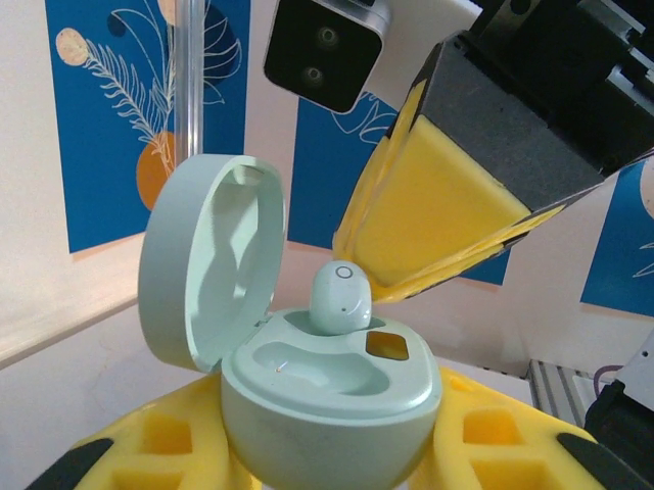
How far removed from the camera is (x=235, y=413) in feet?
0.242

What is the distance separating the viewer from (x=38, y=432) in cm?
45.4

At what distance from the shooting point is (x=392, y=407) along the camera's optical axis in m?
0.070

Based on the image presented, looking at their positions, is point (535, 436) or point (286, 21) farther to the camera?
point (286, 21)

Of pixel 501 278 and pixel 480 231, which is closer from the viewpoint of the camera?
pixel 480 231

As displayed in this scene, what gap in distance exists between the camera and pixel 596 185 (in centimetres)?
10.3

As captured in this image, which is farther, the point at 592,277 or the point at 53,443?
the point at 592,277

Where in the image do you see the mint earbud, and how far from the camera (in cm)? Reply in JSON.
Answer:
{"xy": [340, 296], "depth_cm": 9.5}

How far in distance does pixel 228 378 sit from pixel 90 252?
712 millimetres

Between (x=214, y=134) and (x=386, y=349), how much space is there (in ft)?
2.688

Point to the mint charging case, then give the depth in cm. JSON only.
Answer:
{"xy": [328, 393], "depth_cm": 7.2}

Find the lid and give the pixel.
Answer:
(209,261)

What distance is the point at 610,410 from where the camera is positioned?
0.381m

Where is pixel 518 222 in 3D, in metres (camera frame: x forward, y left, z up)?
(0.090, -0.043, 0.005)

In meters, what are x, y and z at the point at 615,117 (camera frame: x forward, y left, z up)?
(0.112, -0.081, 0.035)

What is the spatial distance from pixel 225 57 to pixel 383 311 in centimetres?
58.8

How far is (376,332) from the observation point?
3.72 inches

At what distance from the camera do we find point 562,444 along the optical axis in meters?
0.068

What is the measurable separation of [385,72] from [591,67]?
7.2cm

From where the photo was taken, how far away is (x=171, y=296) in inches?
3.46
